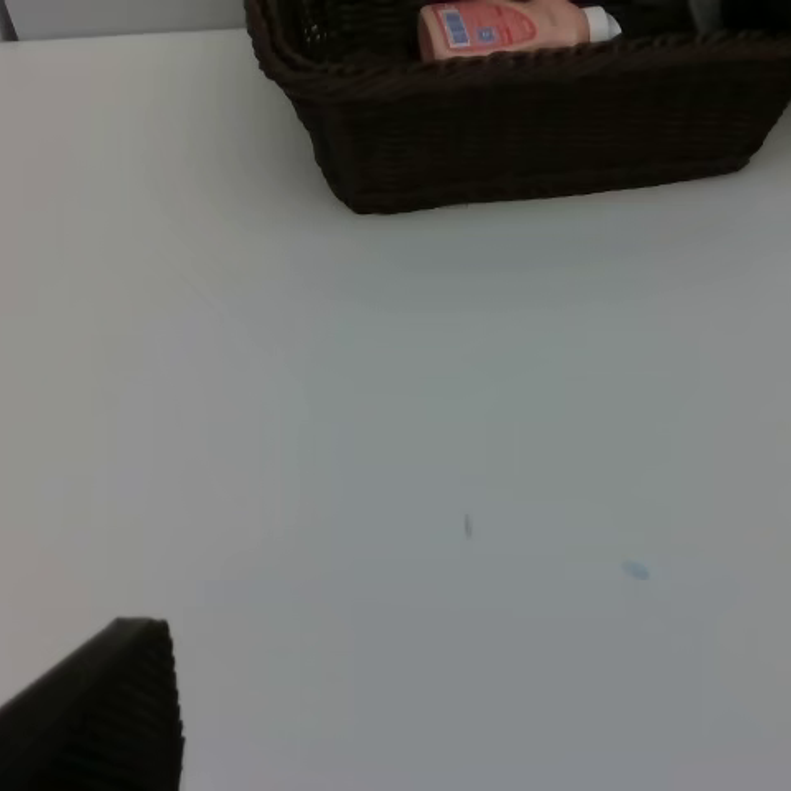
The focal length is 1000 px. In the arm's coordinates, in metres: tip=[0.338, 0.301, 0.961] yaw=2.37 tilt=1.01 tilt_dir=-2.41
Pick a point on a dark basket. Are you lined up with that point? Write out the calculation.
Dark basket: at (542, 116)
Spot straight below the gripper: below the picture
Gap right in the picture ≈ 0.057 m
Gap up in the picture ≈ 0.354 m
Picture right, in the arm's axes = (cos(yaw), sin(yaw)) = (cos(2.37), sin(2.37)) = (-0.717, 0.697)
Picture up, in the arm's axes = (-sin(yaw), cos(yaw)) = (-0.697, -0.717)
Move = gap right × picture right + gap up × picture up = 0.057 × (-0.717, 0.697) + 0.354 × (-0.697, -0.717) = (-0.288, -0.214) m
Target = tip + move = (0.338, 0.301) + (-0.288, -0.214) = (0.050, 0.087) m
Length of the move = √((-0.288)² + (-0.214)²) = 0.359 m
Lined up (within 0.02 m)? 0.359 ≥ 0.02, so no
